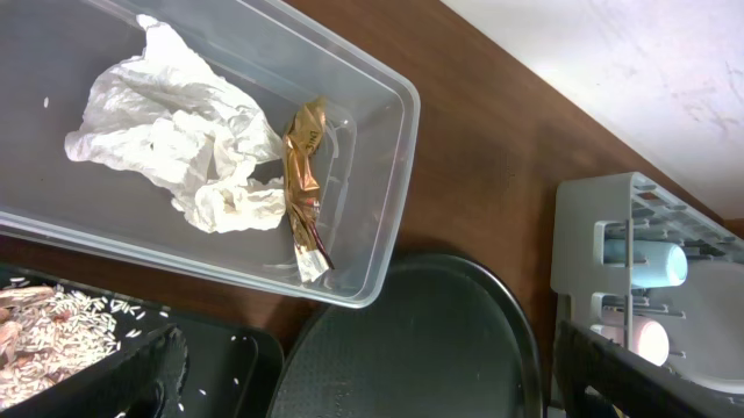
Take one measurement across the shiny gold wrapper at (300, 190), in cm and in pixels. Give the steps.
Actual size ≈ 3.1 cm
Edges: (284, 191), (320, 190)
Size in the image = √((320 − 284)² + (191 − 190)²) = 36 px
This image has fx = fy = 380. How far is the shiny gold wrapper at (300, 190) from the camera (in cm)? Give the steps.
Depth = focal length × actual size / size in the image = 380 × 3.1 / 36 = 32.7 cm
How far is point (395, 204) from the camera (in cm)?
28.9
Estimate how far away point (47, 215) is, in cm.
25.7
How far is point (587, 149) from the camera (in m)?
0.638
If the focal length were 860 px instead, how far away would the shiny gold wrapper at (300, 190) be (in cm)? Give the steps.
Depth = focal length × actual size / size in the image = 860 × 3.1 / 36 = 74.1 cm
